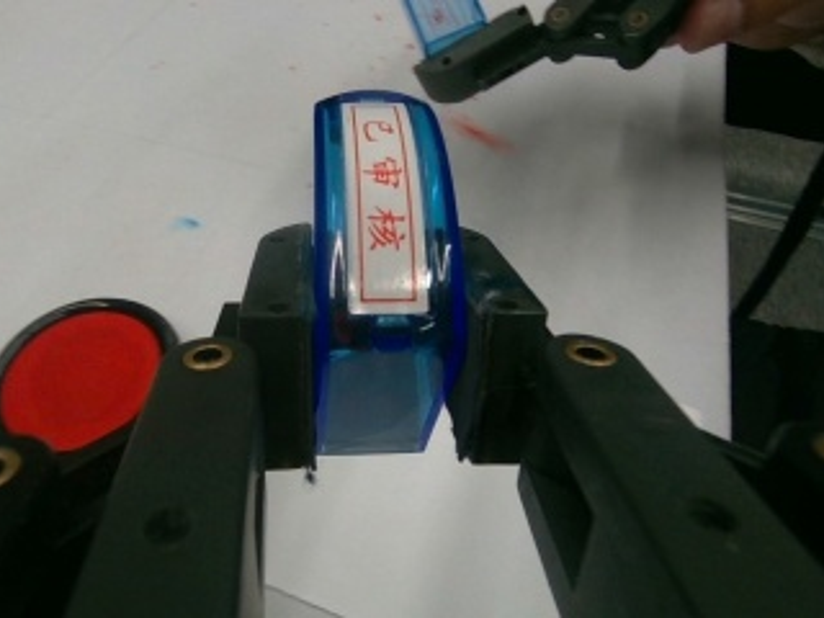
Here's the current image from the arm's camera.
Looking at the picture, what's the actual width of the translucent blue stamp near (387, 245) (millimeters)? About 24 mm.
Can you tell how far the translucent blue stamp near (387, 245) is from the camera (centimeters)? About 9.2 cm.
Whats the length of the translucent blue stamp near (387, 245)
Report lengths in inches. About 2.6 in.
